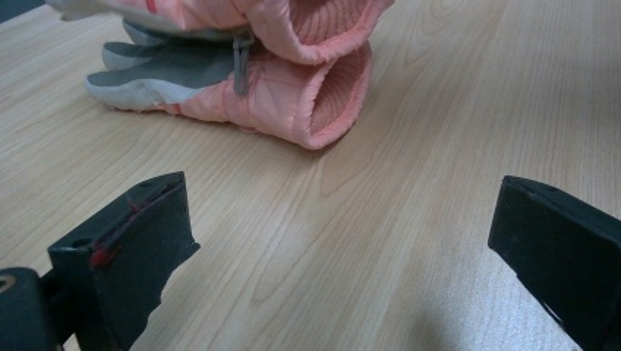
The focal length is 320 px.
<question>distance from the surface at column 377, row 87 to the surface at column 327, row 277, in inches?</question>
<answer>5.3 in.</answer>
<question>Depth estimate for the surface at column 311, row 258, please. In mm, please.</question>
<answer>137 mm.</answer>
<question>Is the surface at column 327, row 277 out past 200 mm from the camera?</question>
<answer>Nope.</answer>
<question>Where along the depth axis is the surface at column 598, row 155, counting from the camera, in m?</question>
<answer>0.156 m.</answer>
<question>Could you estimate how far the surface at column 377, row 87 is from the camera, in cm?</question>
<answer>21.3 cm.</answer>
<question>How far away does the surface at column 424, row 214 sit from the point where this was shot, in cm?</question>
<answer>14.5 cm.</answer>
